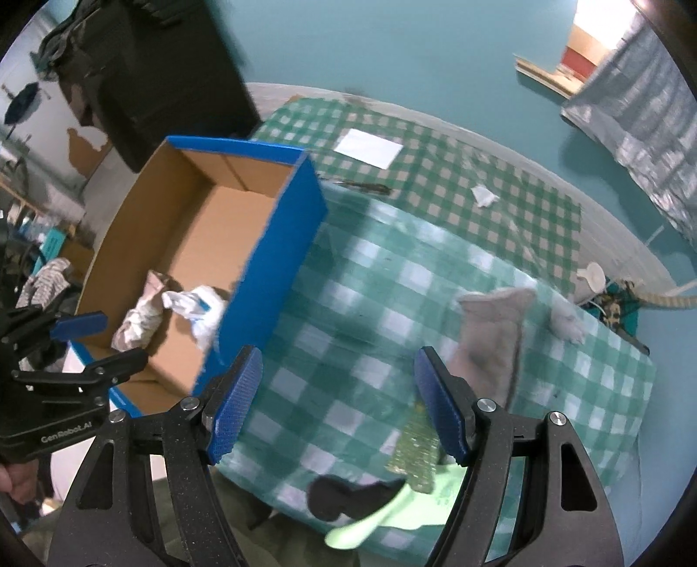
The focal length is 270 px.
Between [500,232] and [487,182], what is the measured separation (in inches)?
6.30

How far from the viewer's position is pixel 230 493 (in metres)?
0.237

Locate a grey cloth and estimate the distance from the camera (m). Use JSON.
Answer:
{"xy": [490, 336], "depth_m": 0.203}

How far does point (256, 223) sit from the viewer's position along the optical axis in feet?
1.088

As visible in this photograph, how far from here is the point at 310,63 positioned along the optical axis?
0.693 m

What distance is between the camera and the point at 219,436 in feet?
0.223

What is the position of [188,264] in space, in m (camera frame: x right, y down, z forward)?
(-0.206, -0.025, 0.330)

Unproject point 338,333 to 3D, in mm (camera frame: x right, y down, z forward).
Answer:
(1, 53, 282)

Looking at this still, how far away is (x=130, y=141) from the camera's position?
0.700 metres

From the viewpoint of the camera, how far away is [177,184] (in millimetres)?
321

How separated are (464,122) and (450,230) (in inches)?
14.58

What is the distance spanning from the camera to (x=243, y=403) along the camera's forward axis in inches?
3.62

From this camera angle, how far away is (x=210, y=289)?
0.281 meters

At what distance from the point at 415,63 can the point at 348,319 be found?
0.732 metres

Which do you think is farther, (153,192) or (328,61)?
(328,61)

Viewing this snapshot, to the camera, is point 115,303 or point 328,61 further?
point 328,61

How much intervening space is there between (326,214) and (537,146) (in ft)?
2.385

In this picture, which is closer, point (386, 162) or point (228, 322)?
point (228, 322)
